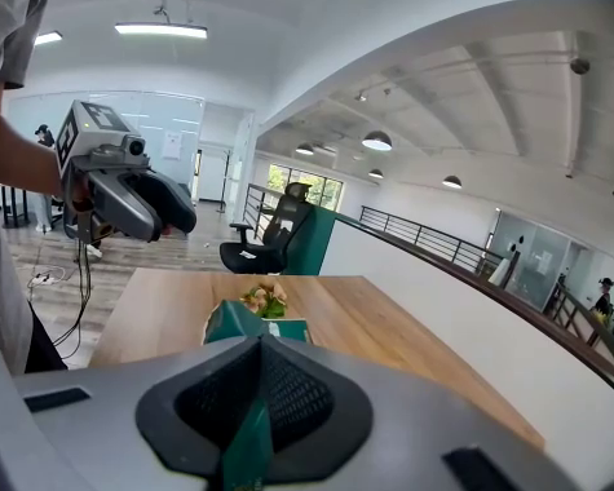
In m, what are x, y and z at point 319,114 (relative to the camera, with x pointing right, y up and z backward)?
(0.491, 3.699, -4.970)

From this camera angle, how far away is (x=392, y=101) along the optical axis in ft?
11.711

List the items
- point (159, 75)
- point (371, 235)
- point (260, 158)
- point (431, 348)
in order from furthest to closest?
point (260, 158)
point (159, 75)
point (371, 235)
point (431, 348)

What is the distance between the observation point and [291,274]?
176.6 centimetres

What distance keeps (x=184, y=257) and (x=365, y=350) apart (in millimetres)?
2344

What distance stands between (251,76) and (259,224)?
108.18 inches

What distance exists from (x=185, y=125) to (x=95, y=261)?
2622 mm

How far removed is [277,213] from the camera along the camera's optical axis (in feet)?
6.261

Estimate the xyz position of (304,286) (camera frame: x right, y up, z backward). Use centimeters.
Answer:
(-0.8, -15.9, -76.0)

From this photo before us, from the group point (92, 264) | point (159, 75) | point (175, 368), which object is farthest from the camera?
point (159, 75)

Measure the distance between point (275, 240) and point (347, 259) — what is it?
0.800 meters

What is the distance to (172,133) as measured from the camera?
2533 millimetres

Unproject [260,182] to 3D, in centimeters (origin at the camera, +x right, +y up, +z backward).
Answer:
(-135.3, 188.9, -554.3)

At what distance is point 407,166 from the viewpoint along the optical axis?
6112mm

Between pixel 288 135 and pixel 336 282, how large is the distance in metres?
5.710

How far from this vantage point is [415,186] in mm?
6098

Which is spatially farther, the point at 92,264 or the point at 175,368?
the point at 92,264

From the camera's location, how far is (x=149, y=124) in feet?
7.470

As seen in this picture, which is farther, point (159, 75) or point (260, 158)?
point (260, 158)

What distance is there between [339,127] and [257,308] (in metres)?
6.487

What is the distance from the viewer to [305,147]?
5380 mm

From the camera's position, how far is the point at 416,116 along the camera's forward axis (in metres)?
3.884

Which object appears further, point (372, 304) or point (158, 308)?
point (372, 304)
